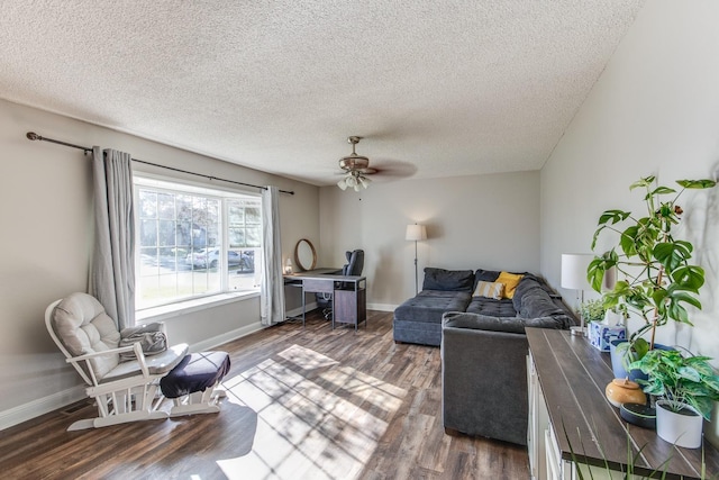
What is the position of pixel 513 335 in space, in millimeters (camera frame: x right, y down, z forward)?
(1009, 624, 2102)

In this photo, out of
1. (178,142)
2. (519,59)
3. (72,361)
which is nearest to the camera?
(519,59)

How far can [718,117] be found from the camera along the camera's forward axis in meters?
0.99

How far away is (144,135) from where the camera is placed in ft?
10.8

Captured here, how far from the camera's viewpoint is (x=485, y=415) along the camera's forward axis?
2.17 m

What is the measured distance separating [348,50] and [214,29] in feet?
2.30

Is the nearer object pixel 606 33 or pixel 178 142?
pixel 606 33

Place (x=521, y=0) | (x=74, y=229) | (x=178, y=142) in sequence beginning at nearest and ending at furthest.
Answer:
(x=521, y=0) → (x=74, y=229) → (x=178, y=142)

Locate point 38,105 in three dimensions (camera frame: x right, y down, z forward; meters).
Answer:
(-2.53, -1.06, 2.54)

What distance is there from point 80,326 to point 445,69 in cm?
327

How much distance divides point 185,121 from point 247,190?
189 centimetres

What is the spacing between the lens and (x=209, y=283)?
443 cm

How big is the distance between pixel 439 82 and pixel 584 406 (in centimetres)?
201

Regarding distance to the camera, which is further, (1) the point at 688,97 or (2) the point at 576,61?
(2) the point at 576,61

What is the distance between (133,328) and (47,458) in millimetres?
997

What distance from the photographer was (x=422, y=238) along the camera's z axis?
545cm

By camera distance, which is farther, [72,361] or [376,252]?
[376,252]

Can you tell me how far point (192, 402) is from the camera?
260 centimetres

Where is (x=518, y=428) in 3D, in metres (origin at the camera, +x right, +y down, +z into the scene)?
(1.03, 1.23, 2.09)

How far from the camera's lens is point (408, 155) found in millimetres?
4145

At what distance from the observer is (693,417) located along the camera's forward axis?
84 cm

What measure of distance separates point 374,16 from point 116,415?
3202 mm

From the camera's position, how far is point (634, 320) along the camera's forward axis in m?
1.58
